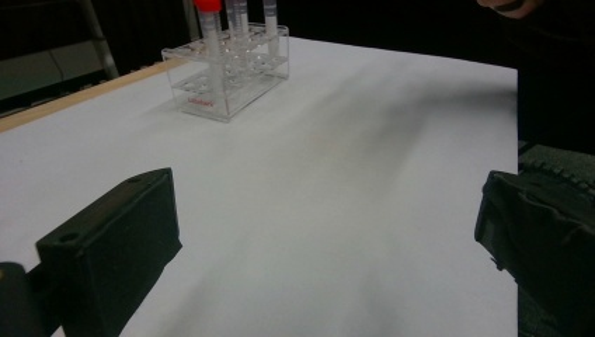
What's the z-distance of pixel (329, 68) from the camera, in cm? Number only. 50.2
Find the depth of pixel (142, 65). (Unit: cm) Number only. 225.6
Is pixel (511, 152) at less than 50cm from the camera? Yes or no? yes
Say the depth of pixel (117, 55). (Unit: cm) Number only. 207.7
